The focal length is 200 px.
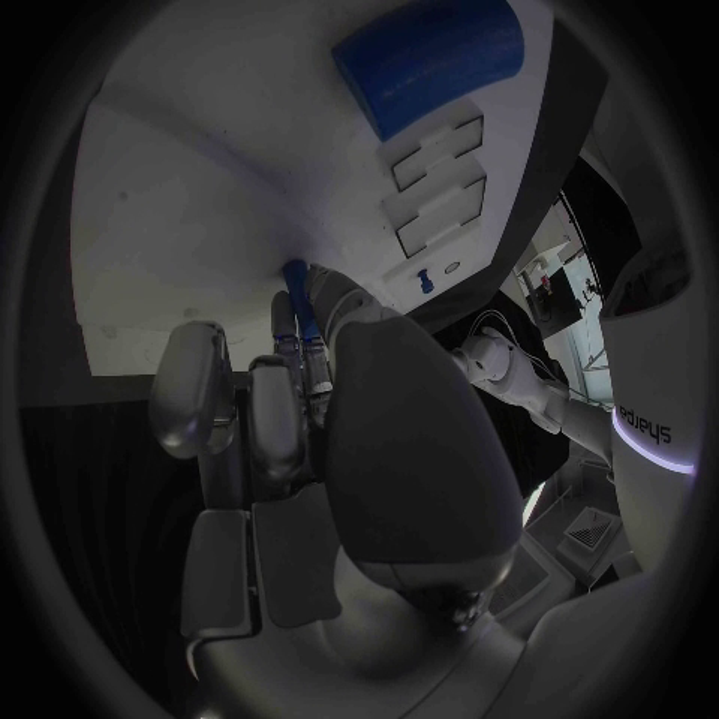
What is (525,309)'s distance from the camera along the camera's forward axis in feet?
4.020

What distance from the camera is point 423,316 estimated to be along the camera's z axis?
0.420 meters

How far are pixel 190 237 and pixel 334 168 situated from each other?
2.89 inches

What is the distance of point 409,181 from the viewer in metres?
0.090

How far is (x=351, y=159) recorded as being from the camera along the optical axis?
81mm

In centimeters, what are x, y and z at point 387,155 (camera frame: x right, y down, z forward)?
(1.6, -8.0, 7.9)

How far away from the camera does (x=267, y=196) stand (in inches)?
2.88

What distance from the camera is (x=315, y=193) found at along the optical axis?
0.092 metres

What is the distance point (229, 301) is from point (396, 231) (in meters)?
0.113

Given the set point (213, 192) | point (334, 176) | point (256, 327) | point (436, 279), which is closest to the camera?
point (213, 192)

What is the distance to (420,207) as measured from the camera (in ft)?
0.344

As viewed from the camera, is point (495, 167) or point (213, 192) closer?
point (213, 192)

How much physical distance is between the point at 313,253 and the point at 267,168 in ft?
0.174

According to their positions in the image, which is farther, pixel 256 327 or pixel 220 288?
pixel 256 327

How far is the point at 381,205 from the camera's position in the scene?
116mm

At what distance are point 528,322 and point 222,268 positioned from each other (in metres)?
1.687

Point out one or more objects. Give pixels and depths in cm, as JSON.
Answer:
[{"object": "peg", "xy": [295, 279], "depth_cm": 11.5}]

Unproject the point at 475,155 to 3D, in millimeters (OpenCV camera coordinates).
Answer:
(72, -97, 83)
